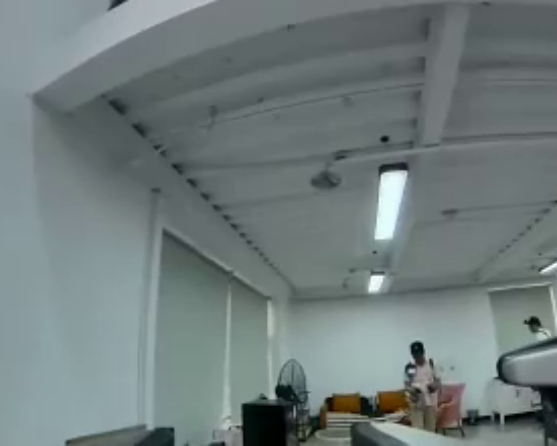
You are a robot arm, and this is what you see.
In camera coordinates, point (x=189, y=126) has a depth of 2.10 m.
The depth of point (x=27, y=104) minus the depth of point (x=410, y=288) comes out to -4.40 m.
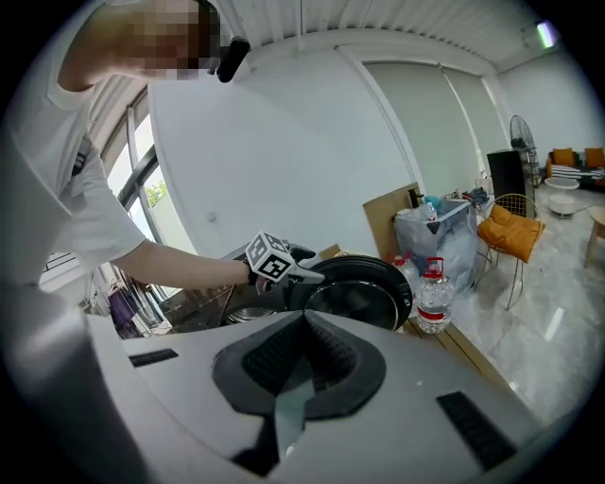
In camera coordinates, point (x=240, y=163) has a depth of 1.15 m.
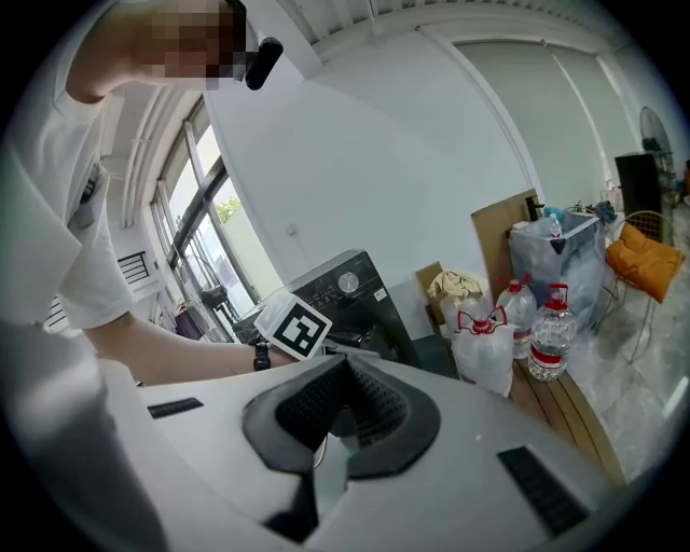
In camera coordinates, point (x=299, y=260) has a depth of 1.49 m.
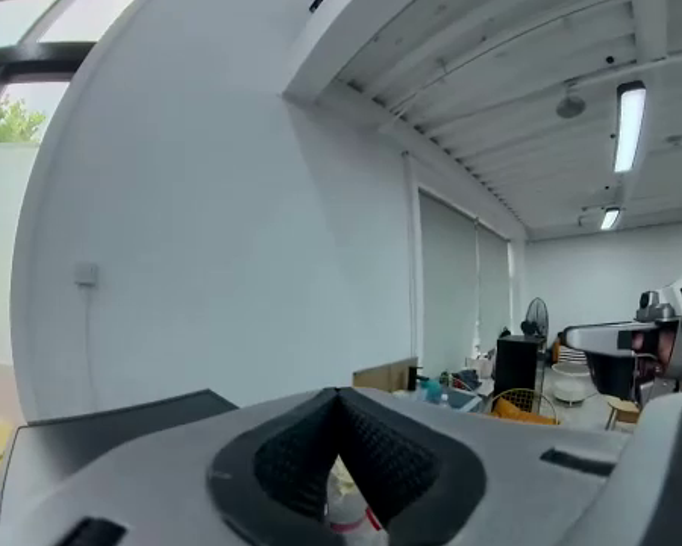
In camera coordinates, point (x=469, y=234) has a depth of 3.02 m.
